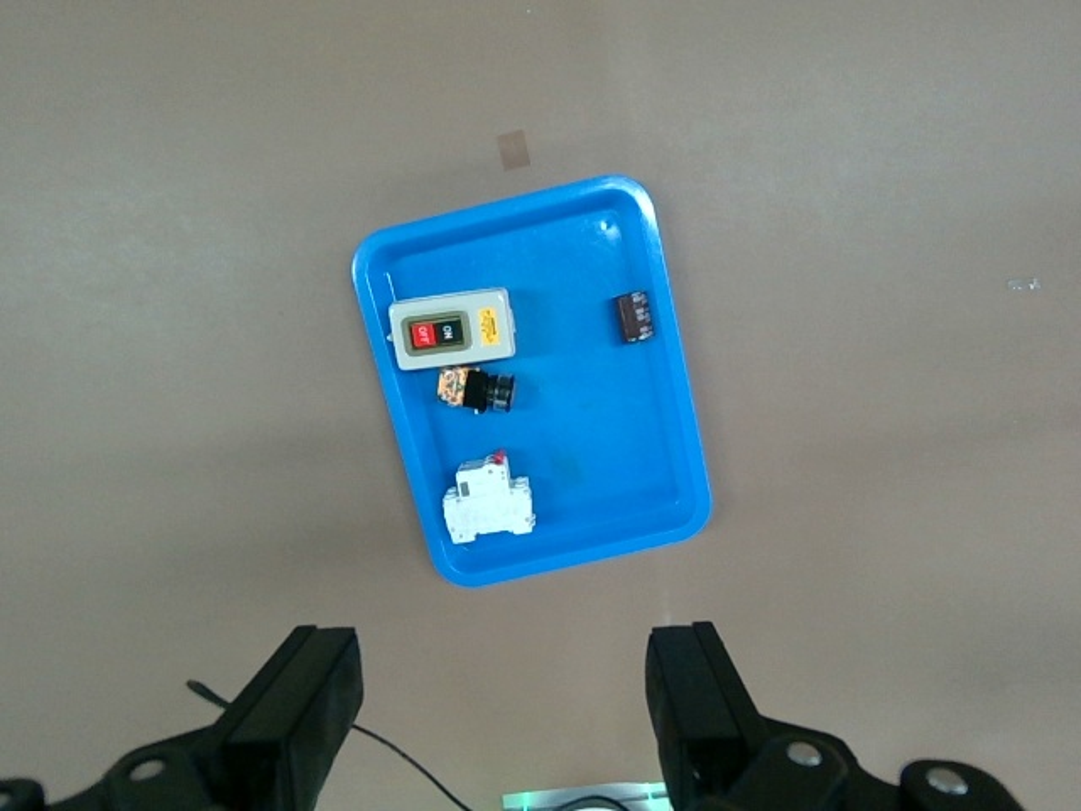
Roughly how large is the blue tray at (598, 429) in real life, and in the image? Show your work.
True span ≈ 33.1 cm
Edge pixels: (493, 204), (580, 563)
Span in the image = √((580 − 493)² + (563 − 204)²) = 369 px
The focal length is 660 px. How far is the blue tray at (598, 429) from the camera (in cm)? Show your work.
Depth = focal length × true span ÷ span in the image = 660 × 33.1 ÷ 369 = 59.2 cm
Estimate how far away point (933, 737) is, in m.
0.68
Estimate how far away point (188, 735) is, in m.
0.14
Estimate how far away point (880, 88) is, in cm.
56.1
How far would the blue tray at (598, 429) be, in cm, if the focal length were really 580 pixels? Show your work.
Depth = focal length × true span ÷ span in the image = 580 × 33.1 ÷ 369 = 52.0 cm
